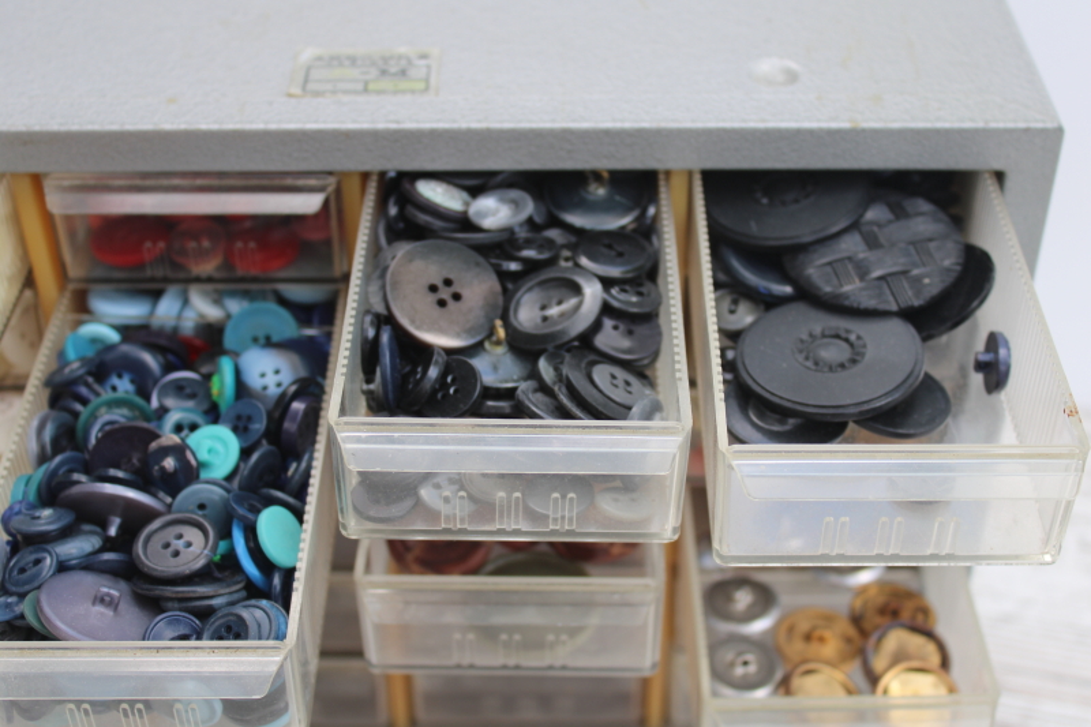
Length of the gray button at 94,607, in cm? 1.9cm
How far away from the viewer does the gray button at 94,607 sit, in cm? 26.9cm
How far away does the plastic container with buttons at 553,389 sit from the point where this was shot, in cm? 28.1cm
